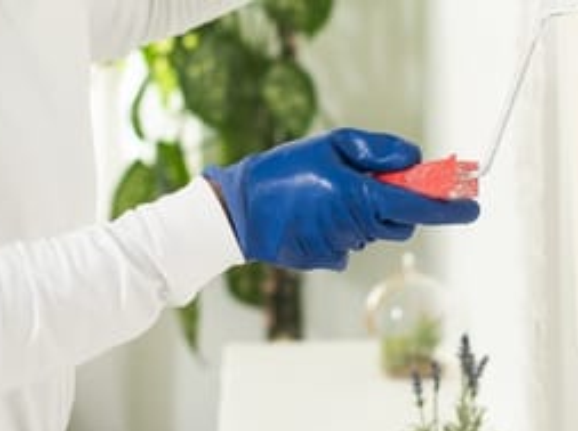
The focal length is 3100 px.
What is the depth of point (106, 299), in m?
2.337
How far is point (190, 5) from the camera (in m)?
2.869
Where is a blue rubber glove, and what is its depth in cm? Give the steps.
Pixel: (325, 199)
Opposite edges: (225, 204), (474, 201)
Size in pixels = √((474 − 225)² + (204 − 201)²) = 249 px
Actual size ≈ 19.2 cm
Depth = focal length × actual size / size in pixels = 3100 × 19.2 / 249 = 239.0 cm
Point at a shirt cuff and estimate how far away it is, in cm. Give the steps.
Pixel: (190, 240)
Opposite edges: (188, 185), (193, 297)
Size in pixels = √((193 − 188)² + (297 − 185)²) = 112 px
Actual size ≈ 8.5 cm
Depth = focal length × actual size / size in pixels = 3100 × 8.5 / 112 = 235.3 cm
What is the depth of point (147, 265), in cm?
235.2
